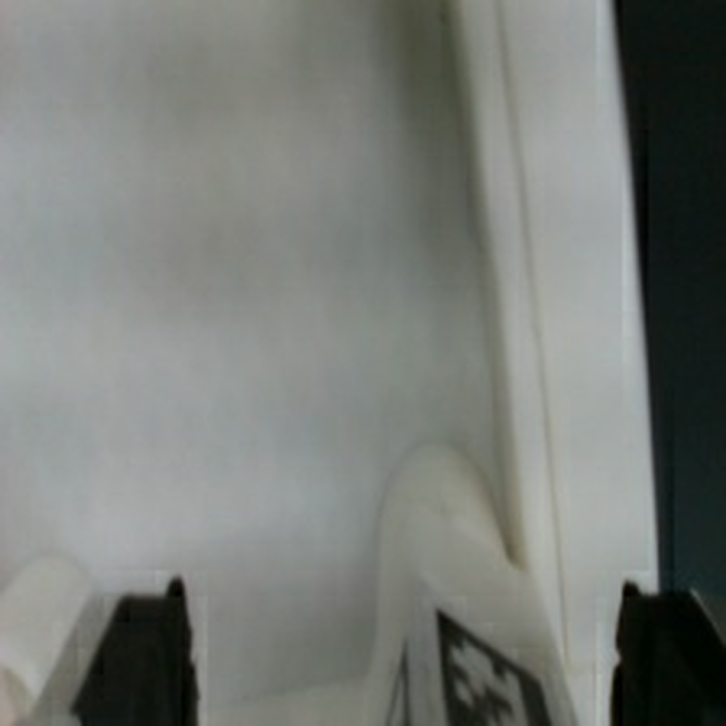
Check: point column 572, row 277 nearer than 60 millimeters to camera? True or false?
false
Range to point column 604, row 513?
approx. 11.2 centimeters
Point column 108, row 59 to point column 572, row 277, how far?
approx. 11.6 centimeters
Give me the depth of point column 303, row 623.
approx. 14.9 centimeters
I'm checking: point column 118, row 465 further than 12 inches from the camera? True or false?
false
